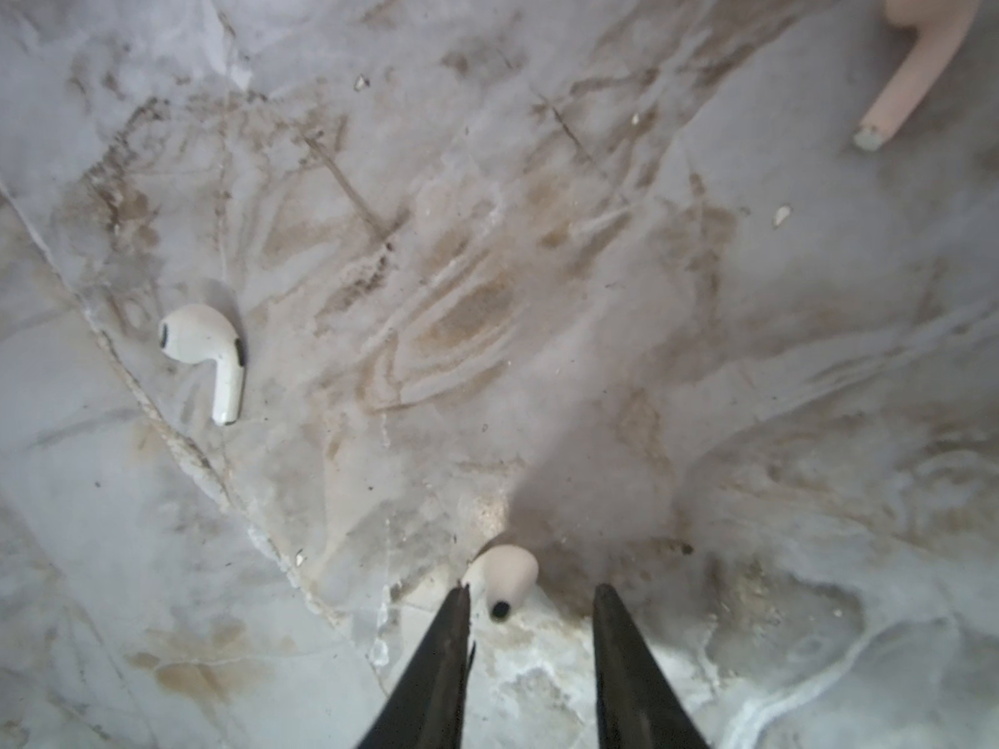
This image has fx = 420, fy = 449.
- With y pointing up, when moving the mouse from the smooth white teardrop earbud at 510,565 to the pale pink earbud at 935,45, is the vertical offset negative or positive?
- positive
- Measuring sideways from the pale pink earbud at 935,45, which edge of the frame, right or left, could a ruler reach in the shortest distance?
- right
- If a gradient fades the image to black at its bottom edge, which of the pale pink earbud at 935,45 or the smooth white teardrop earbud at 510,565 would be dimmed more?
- the smooth white teardrop earbud
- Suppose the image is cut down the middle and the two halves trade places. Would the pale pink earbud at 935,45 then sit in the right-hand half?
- no
